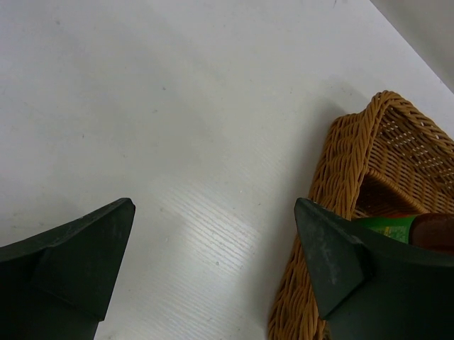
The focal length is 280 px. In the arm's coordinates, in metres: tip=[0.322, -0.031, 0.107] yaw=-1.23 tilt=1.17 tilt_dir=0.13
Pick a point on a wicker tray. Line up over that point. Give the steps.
Wicker tray: pixel (386, 162)
Going straight down, the gripper lands at: (168, 218)
Gap right in the picture ≈ 0.265 m
Gap up in the picture ≈ 0.075 m
Picture right, in the arm's axes = (cos(yaw), sin(yaw)) = (cos(-1.23), sin(-1.23)) = (0.334, -0.942)
Picture up, in the arm's axes = (-sin(yaw), cos(yaw)) = (0.942, 0.334)
Move = gap right × picture right + gap up × picture up = 0.265 × (0.334, -0.942) + 0.075 × (0.942, 0.334) = (0.159, -0.225) m
Target = tip + move = (0.322, -0.031) + (0.159, -0.225) = (0.481, -0.256) m
Length of the move = √(0.159² + (-0.225)²) = 0.276 m
Already lined up (within 0.02 m)? 0.276 ≥ 0.02, so no
